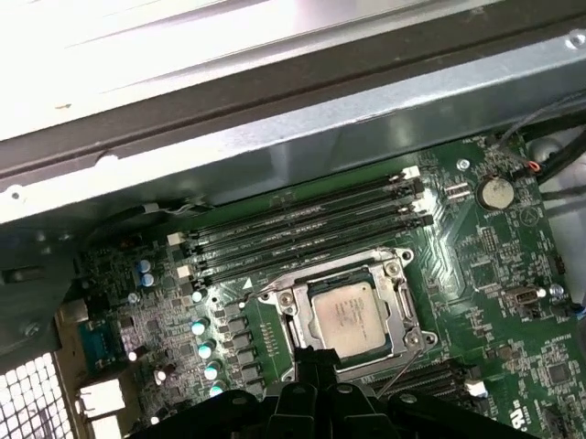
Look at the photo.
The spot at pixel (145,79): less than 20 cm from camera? no
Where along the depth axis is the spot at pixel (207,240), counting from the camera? 23.1 cm
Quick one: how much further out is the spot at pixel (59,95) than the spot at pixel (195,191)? 7.3 cm
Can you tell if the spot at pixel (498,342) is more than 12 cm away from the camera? yes
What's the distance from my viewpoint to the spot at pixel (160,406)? 23.1 cm
